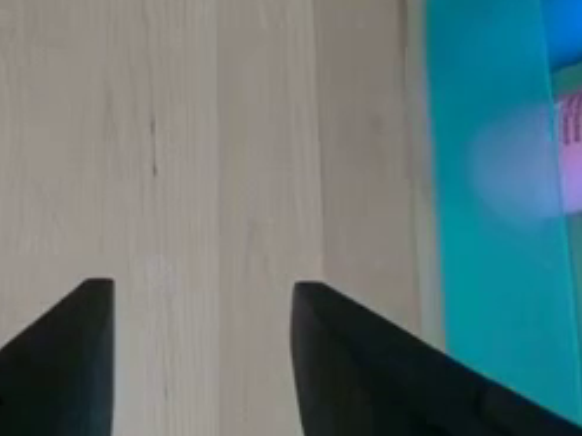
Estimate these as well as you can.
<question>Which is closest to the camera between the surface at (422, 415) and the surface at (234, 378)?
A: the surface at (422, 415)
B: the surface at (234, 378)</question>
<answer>A: the surface at (422, 415)</answer>
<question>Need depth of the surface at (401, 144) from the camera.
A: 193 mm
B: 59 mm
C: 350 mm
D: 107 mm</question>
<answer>C: 350 mm</answer>
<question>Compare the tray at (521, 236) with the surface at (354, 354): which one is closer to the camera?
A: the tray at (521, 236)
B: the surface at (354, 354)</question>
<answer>B: the surface at (354, 354)</answer>
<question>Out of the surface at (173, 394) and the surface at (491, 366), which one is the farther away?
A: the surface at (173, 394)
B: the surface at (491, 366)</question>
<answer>B: the surface at (491, 366)</answer>
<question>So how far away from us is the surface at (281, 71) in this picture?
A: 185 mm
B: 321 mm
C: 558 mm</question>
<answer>B: 321 mm</answer>
